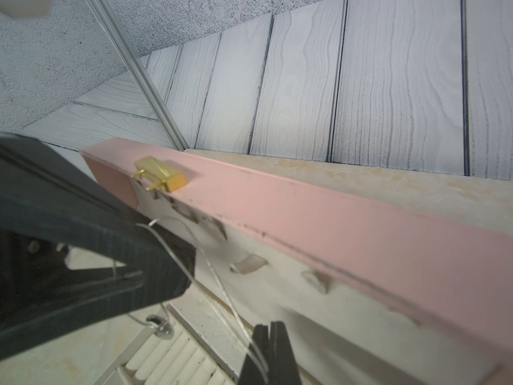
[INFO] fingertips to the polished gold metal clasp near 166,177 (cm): 7.2
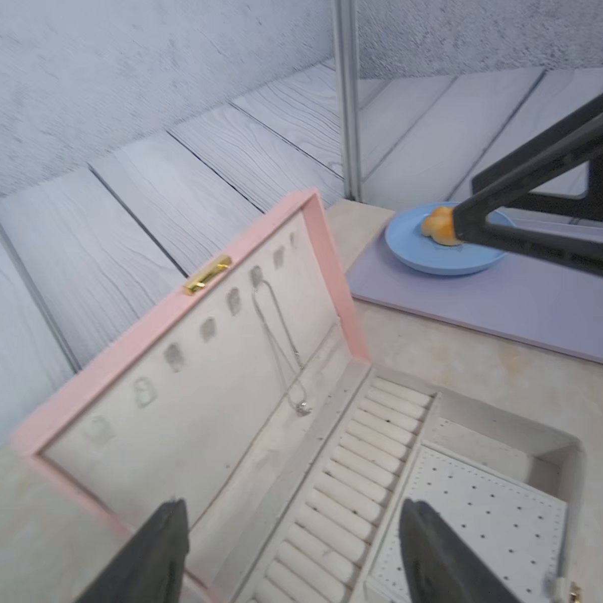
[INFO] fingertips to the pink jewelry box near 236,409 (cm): 18.8
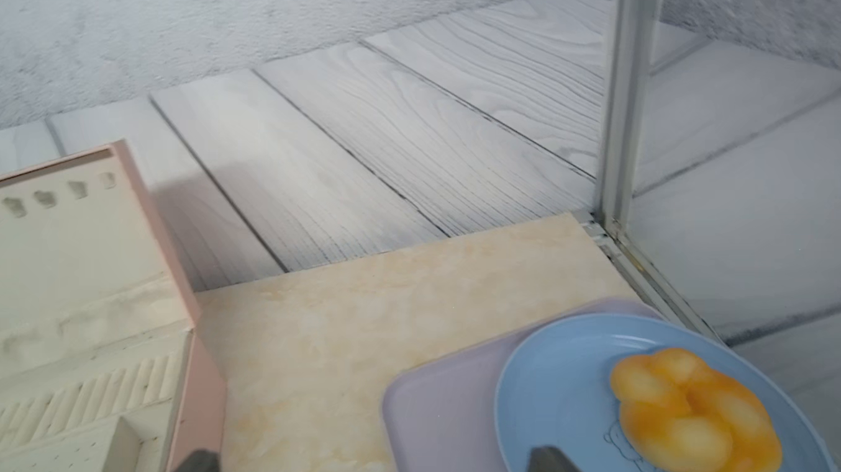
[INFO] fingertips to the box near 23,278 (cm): 40.7
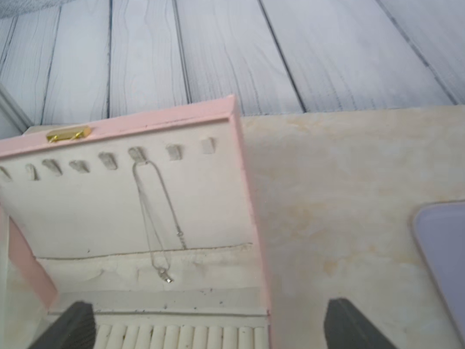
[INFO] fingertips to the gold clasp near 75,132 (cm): 17.4
